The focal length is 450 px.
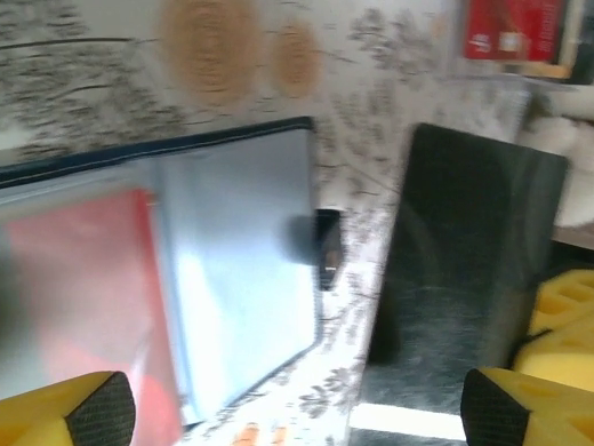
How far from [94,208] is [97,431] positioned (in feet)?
0.172

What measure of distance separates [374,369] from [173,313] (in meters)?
0.064

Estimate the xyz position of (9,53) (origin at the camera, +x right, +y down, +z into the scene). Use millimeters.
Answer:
(-64, -37, 96)

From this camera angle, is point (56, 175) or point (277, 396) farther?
point (277, 396)

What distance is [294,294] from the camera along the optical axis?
18.1 cm

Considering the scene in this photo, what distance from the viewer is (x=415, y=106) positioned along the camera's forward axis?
0.266 m

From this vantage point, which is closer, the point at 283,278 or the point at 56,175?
the point at 56,175

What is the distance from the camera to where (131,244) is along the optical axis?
0.118 metres

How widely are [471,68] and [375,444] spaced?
26.2 centimetres

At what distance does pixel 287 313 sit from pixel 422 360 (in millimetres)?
84

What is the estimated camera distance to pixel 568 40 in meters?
0.295

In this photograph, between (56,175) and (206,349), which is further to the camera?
(206,349)

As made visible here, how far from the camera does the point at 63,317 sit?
4.18 inches

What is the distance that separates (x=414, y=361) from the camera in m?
0.103

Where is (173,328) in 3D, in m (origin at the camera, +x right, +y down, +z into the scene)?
(-0.038, 0.032, 0.135)

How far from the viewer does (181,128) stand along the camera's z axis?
0.136m

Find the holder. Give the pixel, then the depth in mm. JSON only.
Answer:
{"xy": [239, 284], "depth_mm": 155}

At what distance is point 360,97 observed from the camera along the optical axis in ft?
0.708
